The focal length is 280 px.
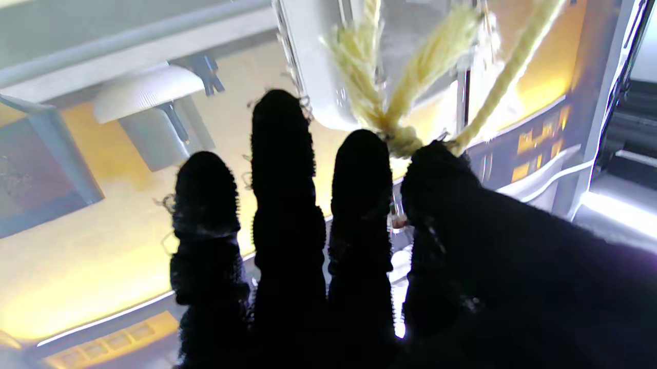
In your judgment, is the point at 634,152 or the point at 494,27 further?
the point at 634,152

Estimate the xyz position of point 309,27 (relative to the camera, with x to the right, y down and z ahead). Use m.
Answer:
(-0.015, -0.129, 0.223)

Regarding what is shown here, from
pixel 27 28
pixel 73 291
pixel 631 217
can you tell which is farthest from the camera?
pixel 631 217

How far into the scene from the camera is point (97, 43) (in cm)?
36.8

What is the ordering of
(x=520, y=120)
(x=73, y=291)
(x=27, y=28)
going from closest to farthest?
(x=27, y=28) < (x=73, y=291) < (x=520, y=120)

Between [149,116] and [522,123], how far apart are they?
2.487ft

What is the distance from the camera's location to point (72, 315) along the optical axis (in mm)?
477

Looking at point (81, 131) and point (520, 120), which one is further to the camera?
point (520, 120)

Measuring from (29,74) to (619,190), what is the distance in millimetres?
3052

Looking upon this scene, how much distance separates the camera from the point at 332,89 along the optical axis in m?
0.250

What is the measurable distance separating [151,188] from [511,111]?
74.1cm

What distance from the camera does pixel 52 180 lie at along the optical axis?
0.397 m

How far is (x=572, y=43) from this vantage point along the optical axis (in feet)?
1.956

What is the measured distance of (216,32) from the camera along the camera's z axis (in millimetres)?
406

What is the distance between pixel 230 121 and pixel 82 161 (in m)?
0.217

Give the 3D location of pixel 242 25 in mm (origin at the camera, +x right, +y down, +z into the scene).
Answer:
(-127, -242, 413)

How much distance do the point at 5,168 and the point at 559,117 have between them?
41.80 inches

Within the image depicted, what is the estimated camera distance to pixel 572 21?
0.573 meters

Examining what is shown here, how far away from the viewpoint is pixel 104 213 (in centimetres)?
43.8

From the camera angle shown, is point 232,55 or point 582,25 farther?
point 582,25

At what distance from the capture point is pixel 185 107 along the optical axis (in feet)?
1.404

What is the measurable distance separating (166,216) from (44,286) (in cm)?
21.5

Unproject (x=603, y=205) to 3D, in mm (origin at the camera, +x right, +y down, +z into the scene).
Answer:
(1888, 112, 1893)
